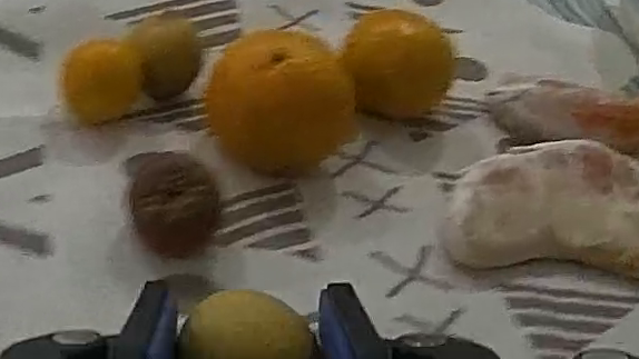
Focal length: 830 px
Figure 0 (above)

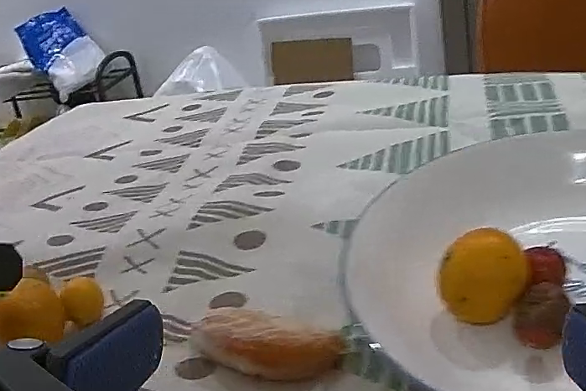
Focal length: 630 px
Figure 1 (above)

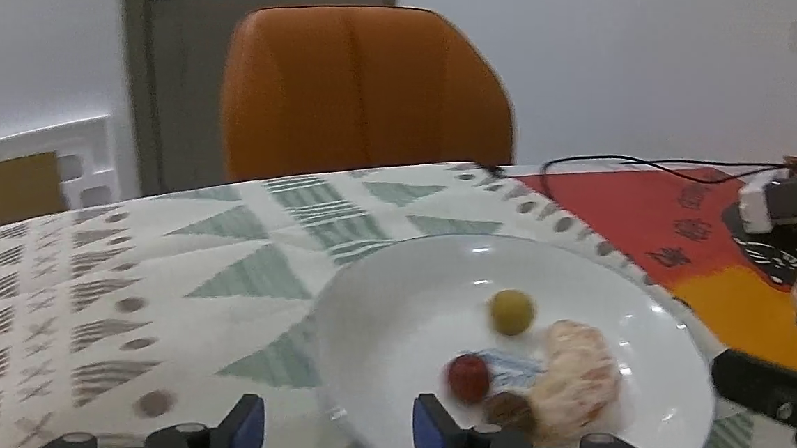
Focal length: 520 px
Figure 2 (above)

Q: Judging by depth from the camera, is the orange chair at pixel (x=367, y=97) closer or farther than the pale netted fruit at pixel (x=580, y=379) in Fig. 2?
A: farther
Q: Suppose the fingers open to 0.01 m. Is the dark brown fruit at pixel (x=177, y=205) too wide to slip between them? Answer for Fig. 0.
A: yep
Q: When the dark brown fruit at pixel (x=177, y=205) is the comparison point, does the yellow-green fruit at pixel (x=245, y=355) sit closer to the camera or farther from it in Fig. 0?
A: closer
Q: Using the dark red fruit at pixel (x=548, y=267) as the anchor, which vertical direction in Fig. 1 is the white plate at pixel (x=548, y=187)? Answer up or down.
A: up
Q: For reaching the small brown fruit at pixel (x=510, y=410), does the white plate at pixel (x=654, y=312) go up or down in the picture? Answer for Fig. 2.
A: down
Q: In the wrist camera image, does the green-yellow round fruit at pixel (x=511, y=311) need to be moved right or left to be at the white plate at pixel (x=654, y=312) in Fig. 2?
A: right
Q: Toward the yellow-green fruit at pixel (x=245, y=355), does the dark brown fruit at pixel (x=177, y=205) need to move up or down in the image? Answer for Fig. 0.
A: down
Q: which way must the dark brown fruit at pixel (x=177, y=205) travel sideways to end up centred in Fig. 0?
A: right
